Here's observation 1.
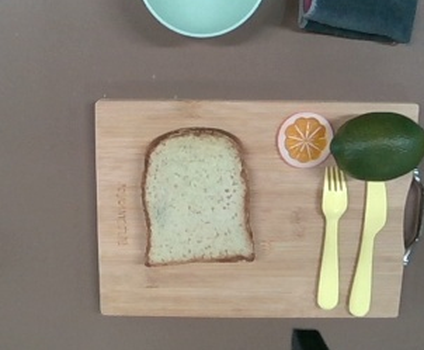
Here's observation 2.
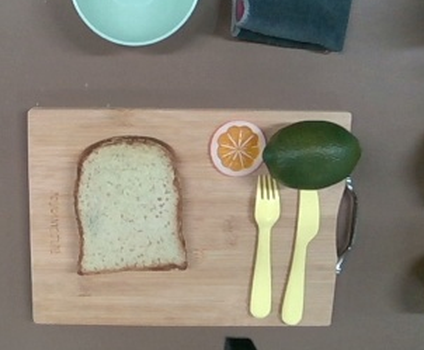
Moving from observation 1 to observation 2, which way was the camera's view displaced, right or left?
Right.

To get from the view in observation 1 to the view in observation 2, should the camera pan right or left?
Right.

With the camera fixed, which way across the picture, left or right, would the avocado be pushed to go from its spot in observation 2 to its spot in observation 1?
Right.

